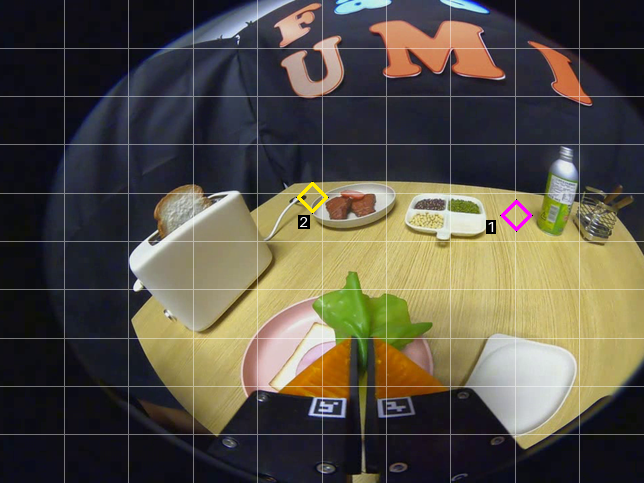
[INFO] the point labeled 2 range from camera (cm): 67.1
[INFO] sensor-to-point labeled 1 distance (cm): 32.4
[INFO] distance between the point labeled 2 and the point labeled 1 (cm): 56.0
